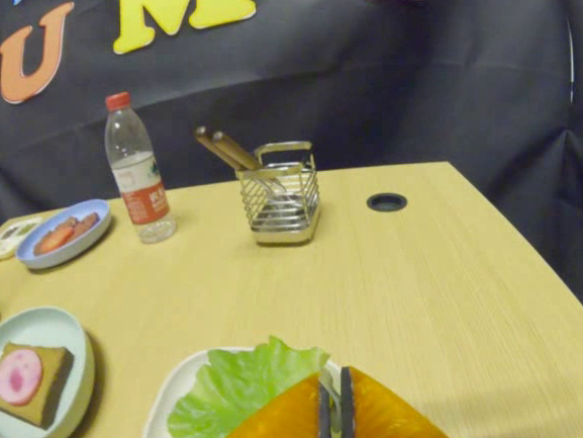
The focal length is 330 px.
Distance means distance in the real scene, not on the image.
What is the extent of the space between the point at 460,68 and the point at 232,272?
2.132 feet

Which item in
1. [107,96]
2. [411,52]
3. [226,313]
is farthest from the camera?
[107,96]

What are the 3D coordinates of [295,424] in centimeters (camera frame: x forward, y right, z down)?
(9.1, -0.2, 8.0)

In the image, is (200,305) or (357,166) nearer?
(200,305)

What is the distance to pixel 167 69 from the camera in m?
0.621

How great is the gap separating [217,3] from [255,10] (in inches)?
3.67

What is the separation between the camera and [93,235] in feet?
1.465

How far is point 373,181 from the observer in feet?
1.689

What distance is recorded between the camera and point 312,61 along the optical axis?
1.960 feet

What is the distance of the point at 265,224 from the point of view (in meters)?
0.379

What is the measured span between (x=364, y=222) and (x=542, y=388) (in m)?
0.301

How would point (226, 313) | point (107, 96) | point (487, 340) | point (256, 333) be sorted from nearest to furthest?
point (487, 340)
point (256, 333)
point (226, 313)
point (107, 96)

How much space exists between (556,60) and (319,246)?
2.440ft

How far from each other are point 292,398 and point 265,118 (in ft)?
2.114

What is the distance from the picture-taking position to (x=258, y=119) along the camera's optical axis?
0.667m

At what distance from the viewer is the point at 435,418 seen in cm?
15.1

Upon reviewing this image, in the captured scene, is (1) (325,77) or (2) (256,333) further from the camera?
(1) (325,77)

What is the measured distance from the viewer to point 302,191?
1.184 feet

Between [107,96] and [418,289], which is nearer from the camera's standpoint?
[418,289]

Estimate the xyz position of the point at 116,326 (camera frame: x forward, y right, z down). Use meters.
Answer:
(0.282, -0.185, 0.121)

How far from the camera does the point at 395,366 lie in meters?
0.201

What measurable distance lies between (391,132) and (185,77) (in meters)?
0.479

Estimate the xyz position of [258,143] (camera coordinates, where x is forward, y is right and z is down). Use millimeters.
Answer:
(691, -76, -188)
